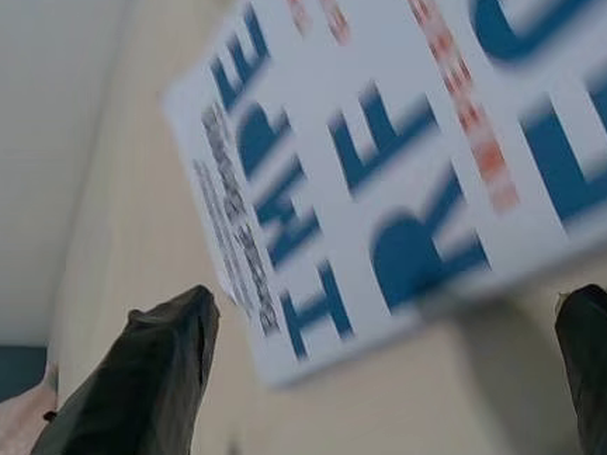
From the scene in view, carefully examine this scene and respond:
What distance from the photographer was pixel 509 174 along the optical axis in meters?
0.11

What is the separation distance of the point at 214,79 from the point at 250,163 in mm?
47

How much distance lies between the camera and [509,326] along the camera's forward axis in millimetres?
109

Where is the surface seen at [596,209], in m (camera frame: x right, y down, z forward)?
(0.049, -0.003, 0.092)

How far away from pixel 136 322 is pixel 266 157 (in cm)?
11.5

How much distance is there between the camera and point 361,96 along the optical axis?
0.15 meters

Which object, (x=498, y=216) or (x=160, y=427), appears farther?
(x=498, y=216)

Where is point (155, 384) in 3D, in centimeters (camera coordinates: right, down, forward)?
(-1.9, 2.1, 7.5)

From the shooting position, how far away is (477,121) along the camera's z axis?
114 millimetres

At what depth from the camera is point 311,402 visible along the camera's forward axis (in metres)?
0.17

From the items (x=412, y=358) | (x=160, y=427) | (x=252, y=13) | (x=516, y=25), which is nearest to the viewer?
(x=160, y=427)

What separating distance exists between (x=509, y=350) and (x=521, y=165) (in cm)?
3.6

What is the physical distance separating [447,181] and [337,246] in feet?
0.15

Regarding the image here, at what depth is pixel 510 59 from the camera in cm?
10.7

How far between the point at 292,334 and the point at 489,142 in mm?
93

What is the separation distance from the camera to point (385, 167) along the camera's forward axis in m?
0.14

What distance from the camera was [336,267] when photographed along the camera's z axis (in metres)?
0.16

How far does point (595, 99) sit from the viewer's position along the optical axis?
0.09 m

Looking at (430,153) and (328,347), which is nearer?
(430,153)

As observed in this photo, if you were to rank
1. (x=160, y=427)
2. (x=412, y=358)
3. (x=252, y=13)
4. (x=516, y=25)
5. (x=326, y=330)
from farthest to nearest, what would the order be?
(x=252, y=13), (x=326, y=330), (x=412, y=358), (x=516, y=25), (x=160, y=427)

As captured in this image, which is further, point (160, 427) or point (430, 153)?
point (430, 153)

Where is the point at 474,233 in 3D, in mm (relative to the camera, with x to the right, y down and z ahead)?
(35, 1, 114)
